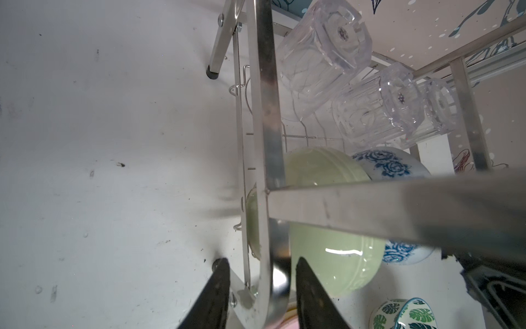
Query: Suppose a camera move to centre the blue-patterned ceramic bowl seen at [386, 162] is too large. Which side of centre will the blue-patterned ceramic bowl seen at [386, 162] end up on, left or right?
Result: Left.
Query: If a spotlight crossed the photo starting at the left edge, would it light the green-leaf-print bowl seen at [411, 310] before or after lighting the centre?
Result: After.
